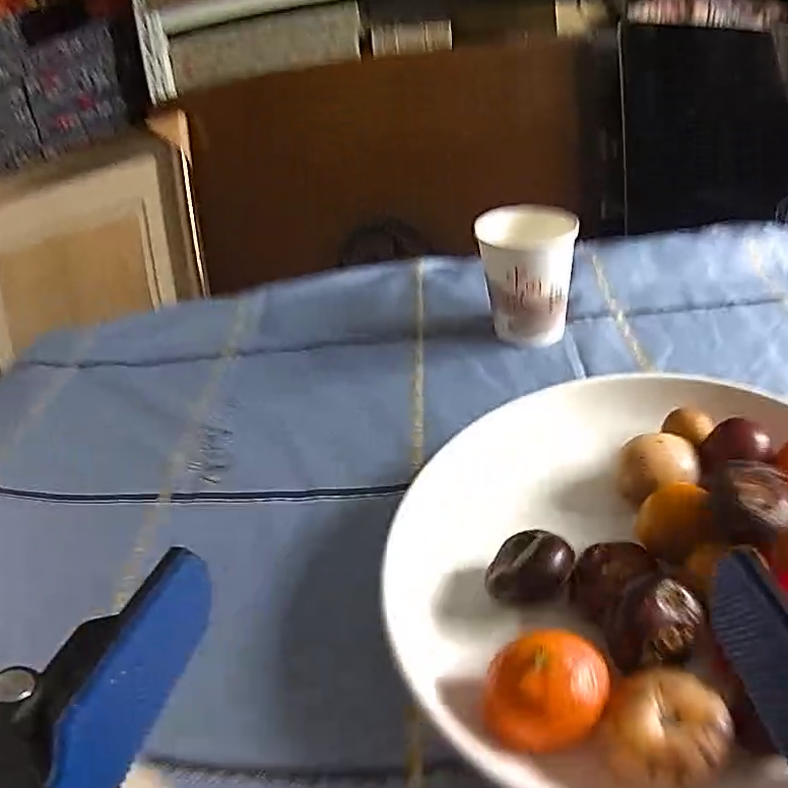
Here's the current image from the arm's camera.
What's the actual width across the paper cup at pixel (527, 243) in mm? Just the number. 59
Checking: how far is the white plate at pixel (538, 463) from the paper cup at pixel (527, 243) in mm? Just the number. 156
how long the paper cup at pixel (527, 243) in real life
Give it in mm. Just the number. 105
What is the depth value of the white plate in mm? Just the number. 327
